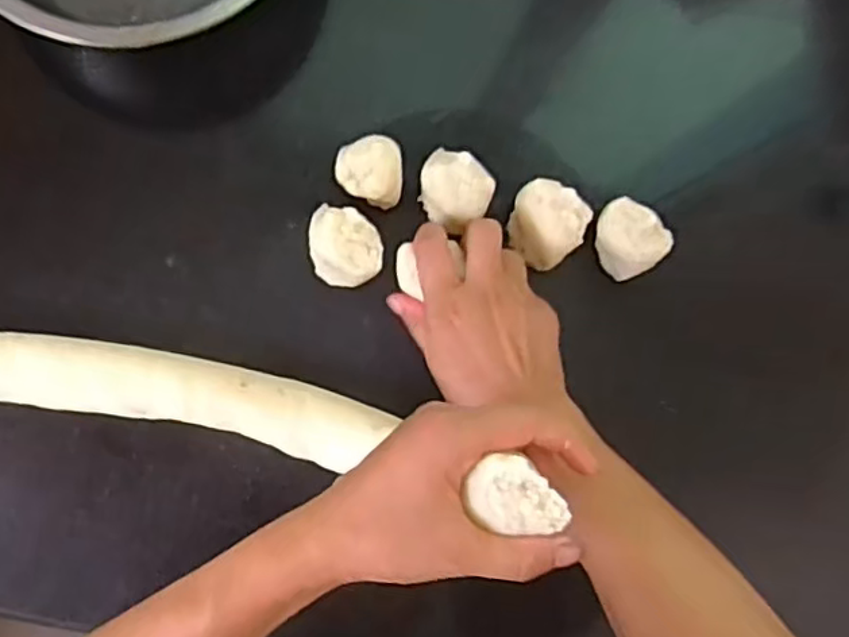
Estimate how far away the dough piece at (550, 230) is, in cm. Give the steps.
Edge pixels: (513, 248), (578, 192)
True span ≈ 5.4 cm
Span in pixels = sqrt((578 - 513)^2 + (248 - 192)^2) = 86 px
Focal length ≈ 770 px
Depth = focal length * true span / span in pixels = 770 * 5.4 / 86 = 48.3 cm
